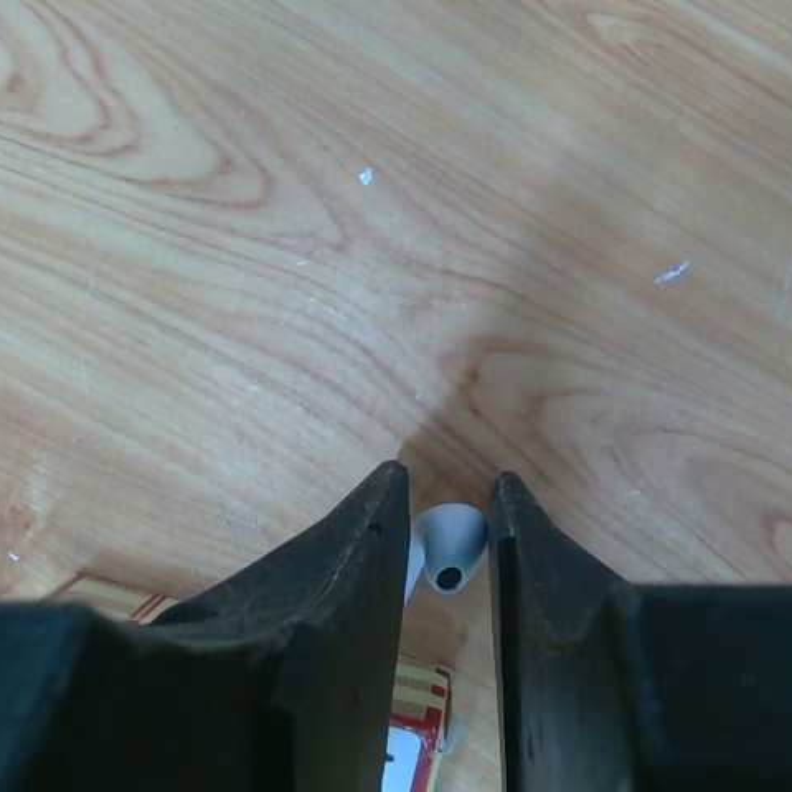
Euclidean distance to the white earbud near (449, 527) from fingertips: 0.4 inches
